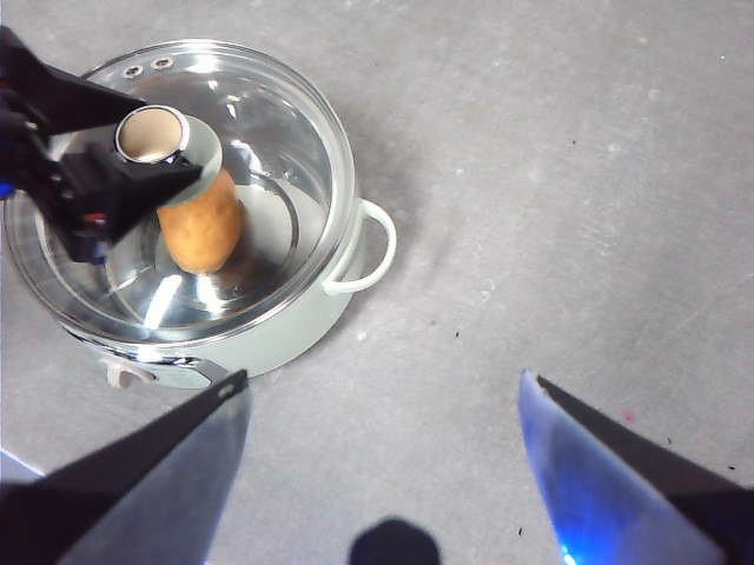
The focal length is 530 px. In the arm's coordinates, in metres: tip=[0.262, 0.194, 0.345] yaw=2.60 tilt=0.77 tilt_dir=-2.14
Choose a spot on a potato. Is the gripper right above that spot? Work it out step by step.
Potato: at (202, 225)
Spot straight below the gripper: (368, 468)
Gap right in the picture ≈ -0.130 m
Gap up in the picture ≈ 0.161 m
Picture right, in the arm's axes = (cos(yaw), sin(yaw)) = (cos(2.60), sin(2.60)) = (-0.857, 0.516)
Picture up, in the arm's axes = (-sin(yaw), cos(yaw)) = (-0.516, -0.857)
Move = gap right × picture right + gap up × picture up = -0.130 × (-0.857, 0.516) + 0.161 × (-0.516, -0.857) = (0.028, -0.205) m
Goal = tip + move = (0.262, 0.194) + (0.028, -0.205) = (0.290, -0.011) m
Length of the move = √(0.028² + (-0.205)²) = 0.207 m
Lined up (within 0.02 m)? 0.207 ≥ 0.02, so no
